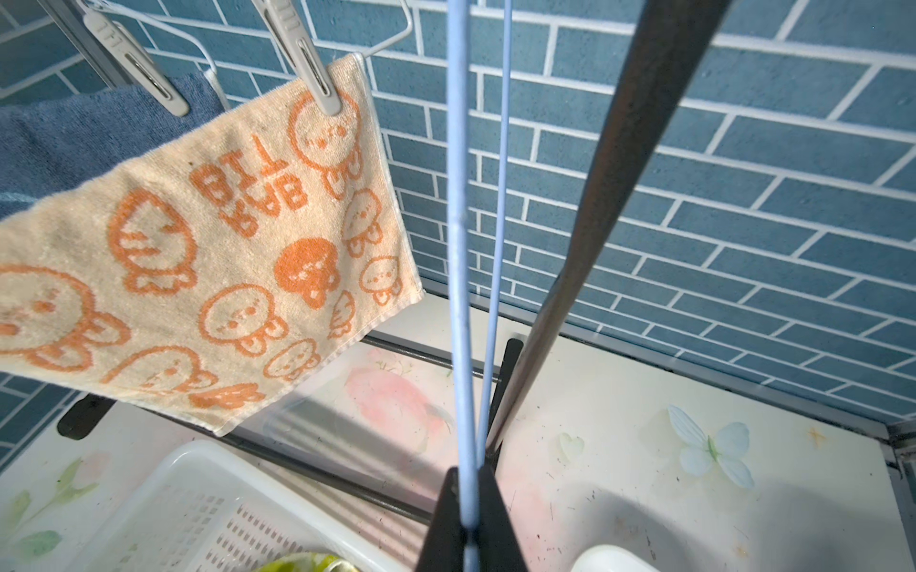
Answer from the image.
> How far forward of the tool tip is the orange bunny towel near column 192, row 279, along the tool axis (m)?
0.122
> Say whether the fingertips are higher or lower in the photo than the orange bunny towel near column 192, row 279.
lower
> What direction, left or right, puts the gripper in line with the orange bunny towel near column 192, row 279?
left
